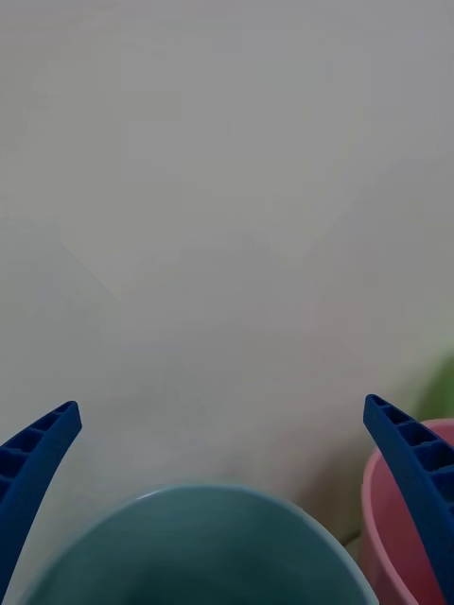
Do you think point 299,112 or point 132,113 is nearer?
point 132,113

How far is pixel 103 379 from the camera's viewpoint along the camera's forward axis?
202 mm

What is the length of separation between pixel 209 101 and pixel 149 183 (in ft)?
0.16

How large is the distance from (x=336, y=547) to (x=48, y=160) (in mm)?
229

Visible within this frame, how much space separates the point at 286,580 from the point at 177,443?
0.10 metres

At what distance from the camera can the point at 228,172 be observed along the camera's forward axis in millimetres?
191

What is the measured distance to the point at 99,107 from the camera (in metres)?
0.16

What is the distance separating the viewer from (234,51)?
0.17m

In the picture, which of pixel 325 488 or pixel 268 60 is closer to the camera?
pixel 268 60

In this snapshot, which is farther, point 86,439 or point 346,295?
point 346,295

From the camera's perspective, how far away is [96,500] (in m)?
0.23

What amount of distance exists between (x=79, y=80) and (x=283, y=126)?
0.10m

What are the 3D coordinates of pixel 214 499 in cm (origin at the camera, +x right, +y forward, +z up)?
(-0.7, 22.1, -11.7)

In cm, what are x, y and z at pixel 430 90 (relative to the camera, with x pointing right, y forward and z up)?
(12.7, 22.8, 13.3)

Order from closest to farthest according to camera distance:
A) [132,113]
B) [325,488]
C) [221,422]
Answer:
[132,113] → [221,422] → [325,488]

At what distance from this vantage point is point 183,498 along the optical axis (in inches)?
8.67

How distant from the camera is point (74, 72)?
14.9cm

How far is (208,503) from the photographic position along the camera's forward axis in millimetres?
222

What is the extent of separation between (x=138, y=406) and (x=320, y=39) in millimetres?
220

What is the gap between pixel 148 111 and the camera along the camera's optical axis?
0.17 m

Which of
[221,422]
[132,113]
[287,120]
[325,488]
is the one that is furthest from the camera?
[325,488]

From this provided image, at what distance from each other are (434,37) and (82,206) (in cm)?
22.3

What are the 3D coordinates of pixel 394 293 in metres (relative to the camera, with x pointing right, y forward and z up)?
(0.128, 0.280, 0.008)
